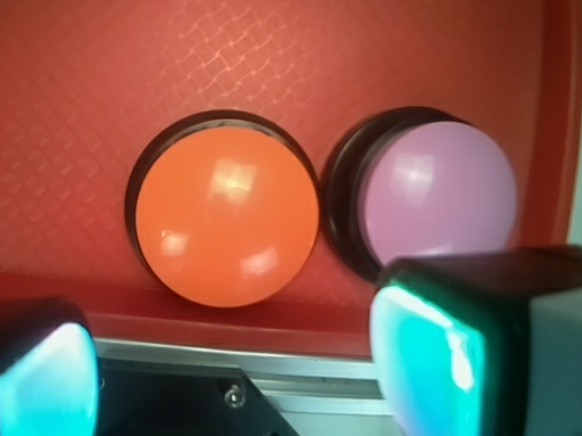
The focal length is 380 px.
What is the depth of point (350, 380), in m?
0.18
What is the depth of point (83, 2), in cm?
16.7
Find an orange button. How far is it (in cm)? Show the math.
Location: (227, 213)
Opposite edges: (219, 121), (231, 307)
Apparent size = √((231 - 219)² + (307 - 121)²) = 186 px
Real size ≈ 7.3 cm
Distance from the camera = focal length · real size / apparent size = 380 · 7.3 / 186 = 14.9 cm
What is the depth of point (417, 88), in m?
0.18
